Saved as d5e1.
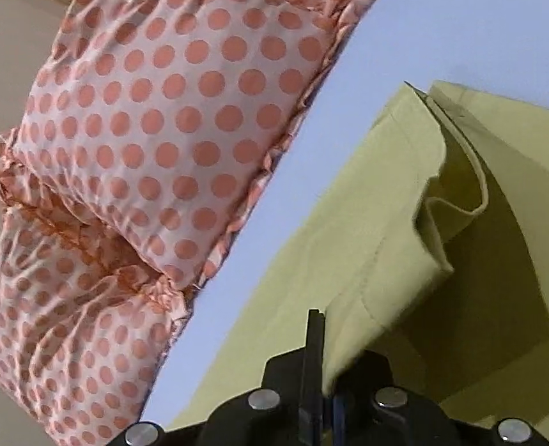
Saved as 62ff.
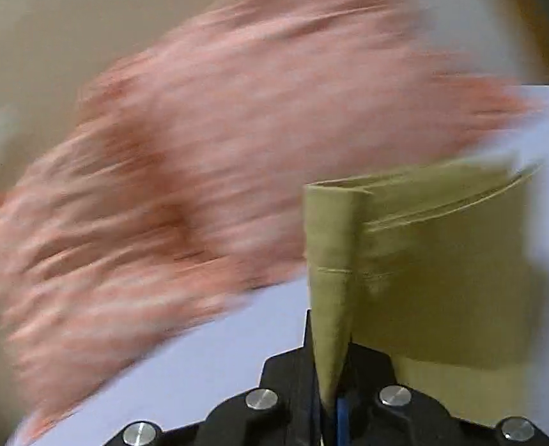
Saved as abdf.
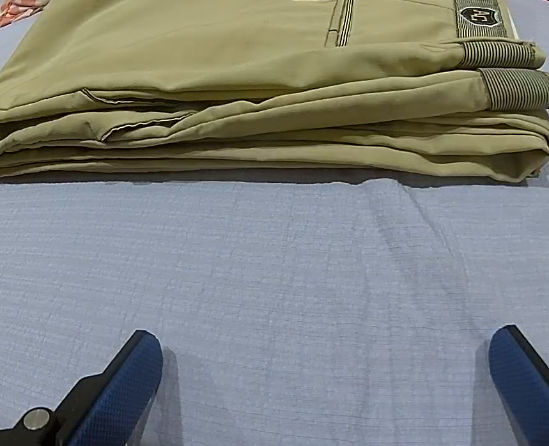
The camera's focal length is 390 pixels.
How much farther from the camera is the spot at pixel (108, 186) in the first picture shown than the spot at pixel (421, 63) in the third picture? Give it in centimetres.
30 centimetres.

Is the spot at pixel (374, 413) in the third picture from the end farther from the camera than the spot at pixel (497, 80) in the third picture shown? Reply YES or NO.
NO.

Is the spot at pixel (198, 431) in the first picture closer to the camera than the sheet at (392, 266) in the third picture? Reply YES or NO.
YES.

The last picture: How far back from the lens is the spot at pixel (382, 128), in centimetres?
Around 14 centimetres.

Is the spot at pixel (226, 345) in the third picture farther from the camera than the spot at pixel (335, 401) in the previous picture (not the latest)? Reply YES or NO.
YES.

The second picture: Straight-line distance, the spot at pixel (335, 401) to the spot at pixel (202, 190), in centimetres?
Around 45 centimetres.

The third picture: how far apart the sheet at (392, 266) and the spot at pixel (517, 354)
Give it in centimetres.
Around 5 centimetres.

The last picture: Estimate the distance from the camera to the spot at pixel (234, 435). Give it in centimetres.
Around 9 centimetres.

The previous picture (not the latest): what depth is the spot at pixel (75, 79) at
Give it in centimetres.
Around 60 centimetres.

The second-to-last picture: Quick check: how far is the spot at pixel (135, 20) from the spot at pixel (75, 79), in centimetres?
Around 15 centimetres.

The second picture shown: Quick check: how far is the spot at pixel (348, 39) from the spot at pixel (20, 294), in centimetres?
Around 66 centimetres.

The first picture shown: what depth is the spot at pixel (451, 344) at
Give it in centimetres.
Around 11 centimetres.

